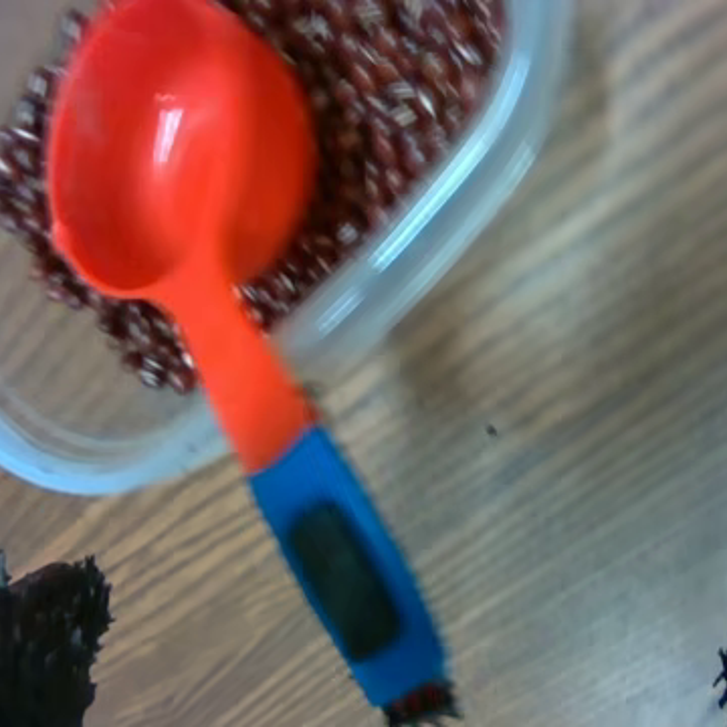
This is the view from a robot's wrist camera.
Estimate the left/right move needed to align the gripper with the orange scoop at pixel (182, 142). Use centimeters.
left: 5.6
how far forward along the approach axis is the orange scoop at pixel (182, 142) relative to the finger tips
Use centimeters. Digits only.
8.3
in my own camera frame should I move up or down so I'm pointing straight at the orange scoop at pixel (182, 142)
up
